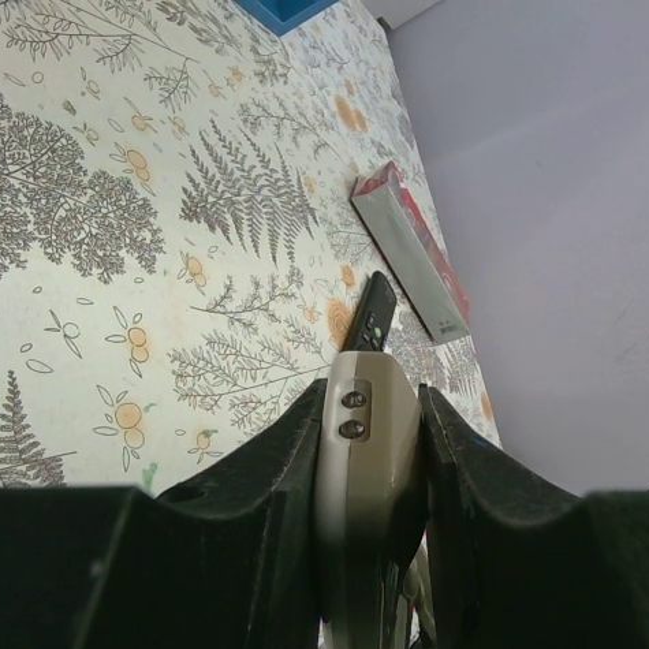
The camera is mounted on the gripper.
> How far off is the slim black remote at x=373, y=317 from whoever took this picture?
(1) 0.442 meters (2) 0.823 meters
1
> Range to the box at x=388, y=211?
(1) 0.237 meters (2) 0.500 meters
2
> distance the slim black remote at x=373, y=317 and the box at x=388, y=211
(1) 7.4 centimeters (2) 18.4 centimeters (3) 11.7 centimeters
3
